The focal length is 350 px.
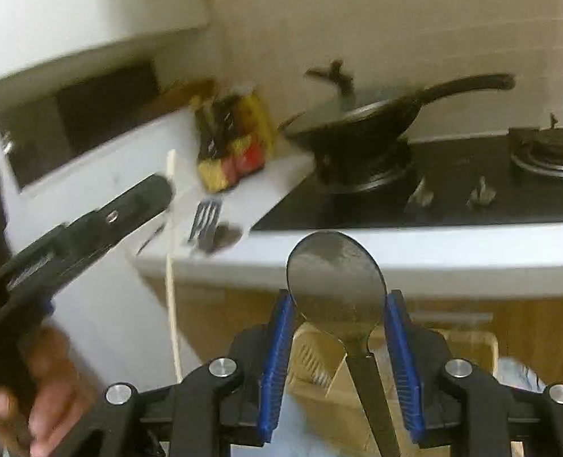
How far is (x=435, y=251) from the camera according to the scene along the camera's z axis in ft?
1.358

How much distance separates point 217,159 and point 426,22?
2.137 ft

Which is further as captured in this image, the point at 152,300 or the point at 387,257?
the point at 152,300

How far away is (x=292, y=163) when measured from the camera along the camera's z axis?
1014 millimetres

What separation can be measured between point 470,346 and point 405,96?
17.62 inches

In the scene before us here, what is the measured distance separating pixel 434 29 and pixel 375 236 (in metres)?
0.605

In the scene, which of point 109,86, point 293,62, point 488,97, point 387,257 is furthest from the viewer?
point 109,86

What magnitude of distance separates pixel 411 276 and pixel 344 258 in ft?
1.057

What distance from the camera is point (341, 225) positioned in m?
0.555

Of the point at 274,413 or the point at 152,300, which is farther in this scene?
the point at 152,300

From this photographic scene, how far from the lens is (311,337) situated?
333mm

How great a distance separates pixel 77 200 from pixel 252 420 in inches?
30.45

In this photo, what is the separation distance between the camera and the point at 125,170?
31.23 inches

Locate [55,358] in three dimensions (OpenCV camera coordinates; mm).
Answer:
(-136, 75, 163)

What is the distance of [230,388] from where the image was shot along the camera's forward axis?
78mm

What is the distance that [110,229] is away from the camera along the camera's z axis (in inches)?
6.20

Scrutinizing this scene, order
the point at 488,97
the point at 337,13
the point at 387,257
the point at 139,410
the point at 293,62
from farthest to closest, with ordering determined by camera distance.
the point at 293,62 → the point at 337,13 → the point at 488,97 → the point at 387,257 → the point at 139,410

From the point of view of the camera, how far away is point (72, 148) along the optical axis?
1.002m

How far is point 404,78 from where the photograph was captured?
2.698ft

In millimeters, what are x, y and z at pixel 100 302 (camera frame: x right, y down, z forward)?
(-426, 169, 721)

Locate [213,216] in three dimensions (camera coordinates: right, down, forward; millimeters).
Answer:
(-125, -21, 631)

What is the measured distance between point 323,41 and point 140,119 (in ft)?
2.153
